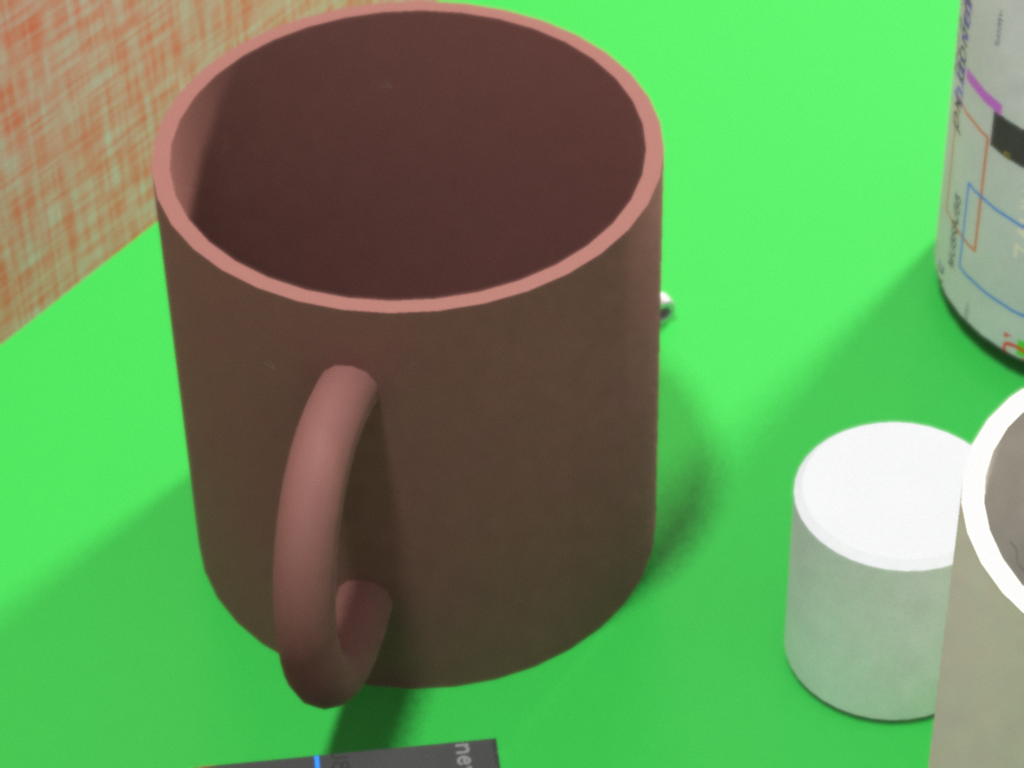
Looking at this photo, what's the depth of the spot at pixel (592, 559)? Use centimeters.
51.1

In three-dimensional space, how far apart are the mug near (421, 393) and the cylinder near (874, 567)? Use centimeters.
8.1

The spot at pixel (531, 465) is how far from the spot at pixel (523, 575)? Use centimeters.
2.6

